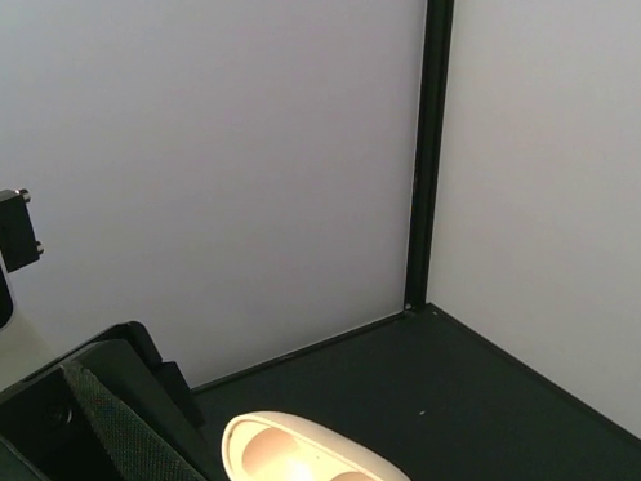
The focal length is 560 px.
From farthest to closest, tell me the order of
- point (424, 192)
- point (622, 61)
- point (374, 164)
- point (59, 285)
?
point (424, 192), point (374, 164), point (59, 285), point (622, 61)

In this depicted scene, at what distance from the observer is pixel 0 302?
15.6cm

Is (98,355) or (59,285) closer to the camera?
(98,355)

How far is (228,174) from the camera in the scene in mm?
740

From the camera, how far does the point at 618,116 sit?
2.064ft

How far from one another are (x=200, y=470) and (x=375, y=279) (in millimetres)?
824

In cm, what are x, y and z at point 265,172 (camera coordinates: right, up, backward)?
(-7.5, 9.4, -76.7)

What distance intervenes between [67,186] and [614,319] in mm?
676

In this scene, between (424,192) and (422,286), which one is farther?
(422,286)

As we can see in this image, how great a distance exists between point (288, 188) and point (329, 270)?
165mm

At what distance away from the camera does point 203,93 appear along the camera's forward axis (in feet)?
2.239

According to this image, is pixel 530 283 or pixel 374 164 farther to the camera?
pixel 374 164

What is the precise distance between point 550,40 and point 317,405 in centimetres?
55.3

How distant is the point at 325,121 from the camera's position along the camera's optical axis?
794 mm

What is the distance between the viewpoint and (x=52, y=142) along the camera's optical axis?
2.003ft

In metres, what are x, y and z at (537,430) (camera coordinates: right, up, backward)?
(0.277, -0.242, -0.706)

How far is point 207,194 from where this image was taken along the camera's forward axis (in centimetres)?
73.1

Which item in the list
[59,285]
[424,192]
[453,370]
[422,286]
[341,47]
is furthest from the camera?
[422,286]

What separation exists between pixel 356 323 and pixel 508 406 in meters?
0.304

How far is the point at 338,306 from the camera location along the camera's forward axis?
932 millimetres

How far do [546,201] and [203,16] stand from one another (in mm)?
497

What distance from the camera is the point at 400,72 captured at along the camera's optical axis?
83.6 centimetres

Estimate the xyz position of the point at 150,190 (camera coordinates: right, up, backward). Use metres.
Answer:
(-0.209, 0.062, -0.689)
